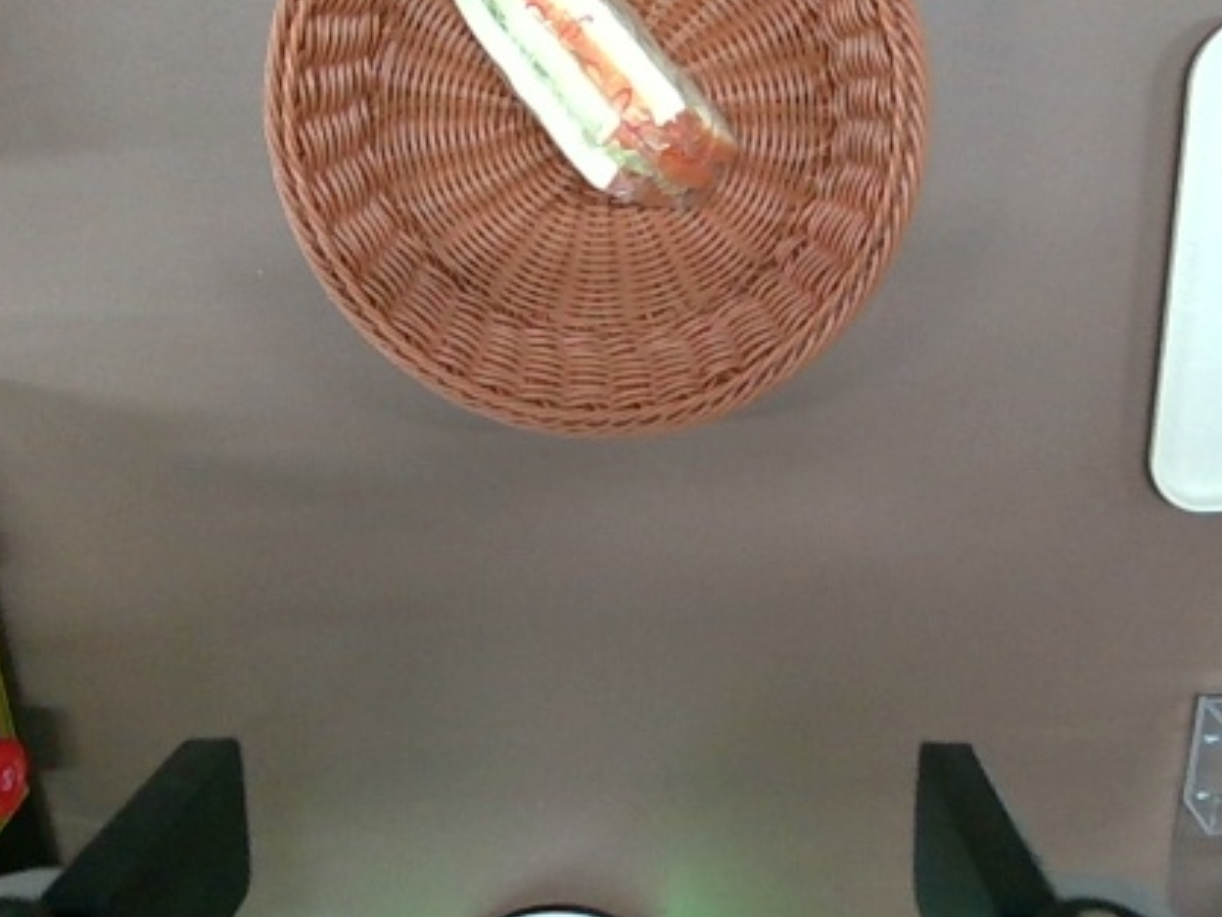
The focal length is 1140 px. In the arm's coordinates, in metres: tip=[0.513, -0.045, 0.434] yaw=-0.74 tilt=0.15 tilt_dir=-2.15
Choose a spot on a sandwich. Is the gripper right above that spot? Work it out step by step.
Sandwich: pixel (583, 54)
Where the gripper would land: (623, 238)
Offset right in the picture ≈ -0.013 m
Offset up in the picture ≈ 0.090 m
Picture right, in the arm's axes = (cos(yaw), sin(yaw)) = (cos(-0.74), sin(-0.74)) = (0.738, -0.674)
Picture up, in the arm's axes = (-sin(yaw), cos(yaw)) = (0.674, 0.738)
Move = offset right × picture right + offset up × picture up = -0.013 × (0.738, -0.674) + 0.090 × (0.674, 0.738) = (0.051, 0.075) m
Goal = tip + move = (0.513, -0.045) + (0.051, 0.075) = (0.564, 0.030) m
Distance to move = √(0.051² + 0.075²) = 0.091 m
Lined up (within 0.02 m)? 0.091 ≥ 0.02, so no
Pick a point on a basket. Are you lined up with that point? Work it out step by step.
Basket: pixel (380, 245)
Where the gripper would land: (623, 238)
Offset right in the picture ≈ -0.117 m
Offset up in the picture ≈ 0.002 m
Picture right, in the arm's axes = (cos(yaw), sin(yaw)) = (cos(-0.74), sin(-0.74)) = (0.738, -0.674)
Picture up, in the arm's axes = (-sin(yaw), cos(yaw)) = (0.674, 0.738)
Move = offset right × picture right + offset up × picture up = -0.117 × (0.738, -0.674) + 0.002 × (0.674, 0.738) = (-0.085, 0.080) m
Goal = tip + move = (0.513, -0.045) + (-0.085, 0.080) = (0.428, 0.035) m
Distance to move = √((-0.085)² + 0.080²) = 0.117 m
Lined up (within 0.02 m)? 0.117 ≥ 0.02, so no
